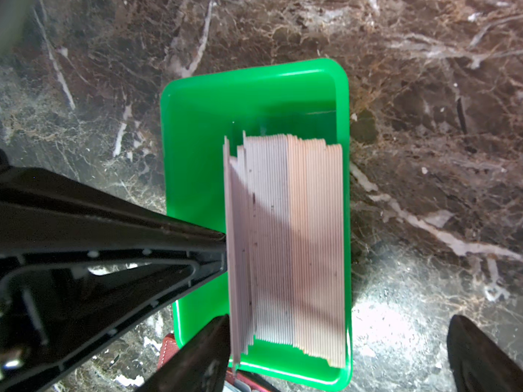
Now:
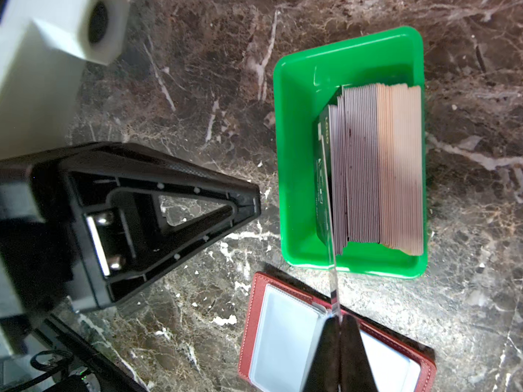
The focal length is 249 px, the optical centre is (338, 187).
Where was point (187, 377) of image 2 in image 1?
out of view
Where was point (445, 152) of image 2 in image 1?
[408, 224]
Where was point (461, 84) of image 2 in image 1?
[435, 143]
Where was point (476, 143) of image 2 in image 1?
[446, 220]
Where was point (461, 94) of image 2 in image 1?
[434, 155]
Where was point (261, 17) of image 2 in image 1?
[191, 6]
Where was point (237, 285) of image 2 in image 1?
[147, 341]
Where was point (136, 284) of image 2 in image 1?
moved
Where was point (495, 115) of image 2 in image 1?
[472, 190]
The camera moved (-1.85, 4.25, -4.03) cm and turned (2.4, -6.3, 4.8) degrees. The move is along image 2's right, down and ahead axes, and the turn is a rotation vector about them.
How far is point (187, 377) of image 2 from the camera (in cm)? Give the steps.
Same point in image 1: out of view, so can't triangulate
Depth by eye ≈ 27.8 cm
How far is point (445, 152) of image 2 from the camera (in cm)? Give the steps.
Same point in image 1: (408, 224)
Lens distortion: small
Without the rotation = (408, 224) rotated by (-2.4, 6.3, -4.8) degrees = (443, 229)
Parallax in y = 229 − 152 = 77 px
Pixels from centre = 229 − 187 = 42 px
Depth = (focal length × move down − pixels from centre × move ahead) / parallax = (249 × 4.25 − 42 × (-4.03)) / 77 = (1058.25 − (-169.26)) / 77 = 1227.51 / 77 = 15.9 cm
